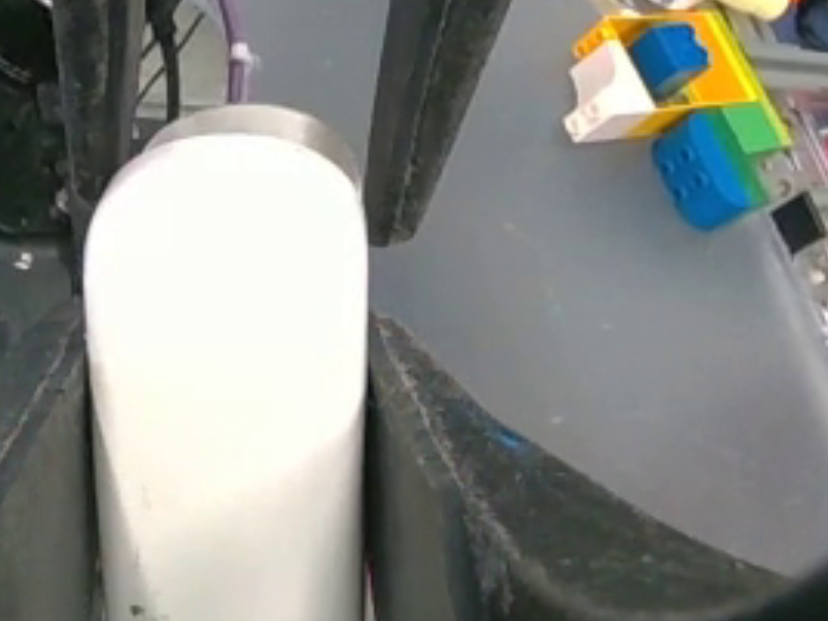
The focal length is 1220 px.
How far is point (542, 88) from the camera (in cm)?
69.4
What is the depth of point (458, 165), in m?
0.63
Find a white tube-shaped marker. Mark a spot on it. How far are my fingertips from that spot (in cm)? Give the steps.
Where the fingertips would meet: pixel (231, 334), depth: about 14.9 cm
White tube-shaped marker: pixel (223, 261), depth: about 11.7 cm
Forward = object depth - fingertip depth = 11.7 - 14.9 = -3.2 cm
Right of the fingertips: about 0.0 cm
Down from the fingertips: about -1.1 cm
Distance = sqrt(forward^2 + right^2 + down^2) = sqrt((-3.2)^2 + 0.0^2 + (-1.1)^2) = 3.4 cm
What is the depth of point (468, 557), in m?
0.07
